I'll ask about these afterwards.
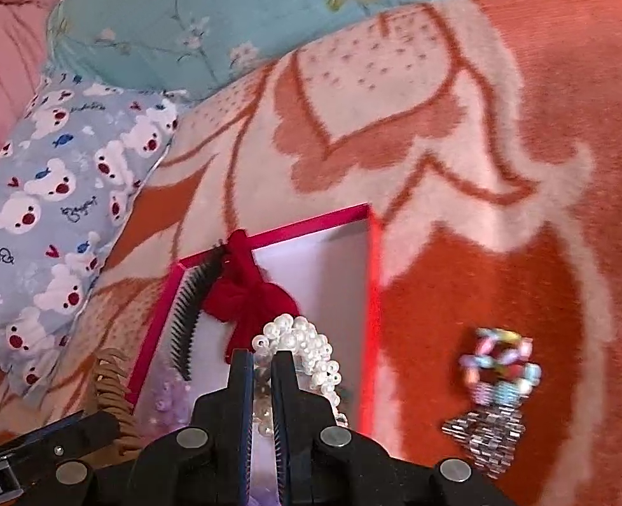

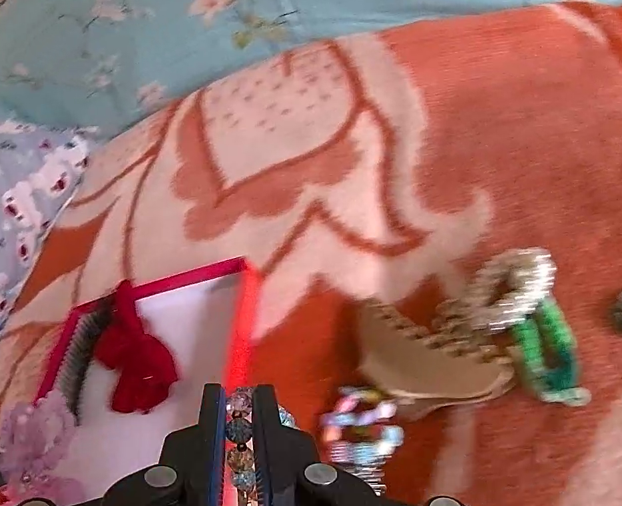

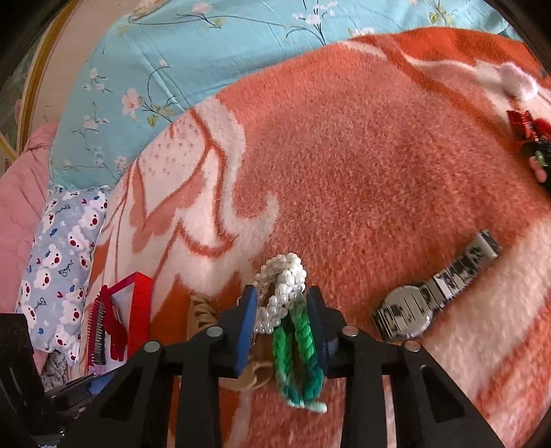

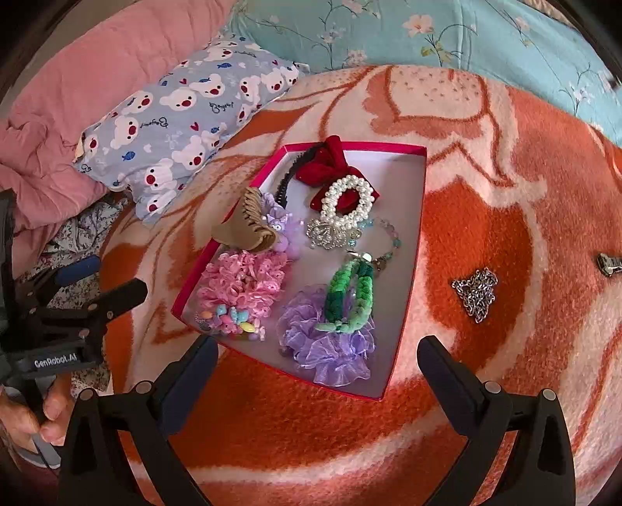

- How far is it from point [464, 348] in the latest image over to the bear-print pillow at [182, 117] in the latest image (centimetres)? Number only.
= 55.7
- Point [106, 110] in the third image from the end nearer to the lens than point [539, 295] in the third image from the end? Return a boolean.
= false
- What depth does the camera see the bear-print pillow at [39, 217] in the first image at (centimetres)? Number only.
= 44.1
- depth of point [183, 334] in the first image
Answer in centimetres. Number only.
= 34.3
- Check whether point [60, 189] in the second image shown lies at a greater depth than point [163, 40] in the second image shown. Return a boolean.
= true
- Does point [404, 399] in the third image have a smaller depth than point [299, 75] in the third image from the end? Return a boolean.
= true
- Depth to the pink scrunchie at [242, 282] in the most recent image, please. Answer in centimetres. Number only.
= 21.0
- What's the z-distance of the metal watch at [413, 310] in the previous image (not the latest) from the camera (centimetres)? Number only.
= 9.1
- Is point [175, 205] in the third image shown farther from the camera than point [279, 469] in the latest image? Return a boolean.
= true
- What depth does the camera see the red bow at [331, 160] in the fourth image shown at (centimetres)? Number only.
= 29.0
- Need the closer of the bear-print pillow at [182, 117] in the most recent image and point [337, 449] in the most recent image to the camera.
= point [337, 449] in the most recent image
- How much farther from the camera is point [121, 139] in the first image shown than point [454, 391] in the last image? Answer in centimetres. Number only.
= 47.7
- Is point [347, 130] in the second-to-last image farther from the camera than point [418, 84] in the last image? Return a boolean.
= false
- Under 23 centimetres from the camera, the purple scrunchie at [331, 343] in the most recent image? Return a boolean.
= true
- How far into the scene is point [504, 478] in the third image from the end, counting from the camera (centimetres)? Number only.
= 16.6
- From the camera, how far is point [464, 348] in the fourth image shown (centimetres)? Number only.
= 16.4
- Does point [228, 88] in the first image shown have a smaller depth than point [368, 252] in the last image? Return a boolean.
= false
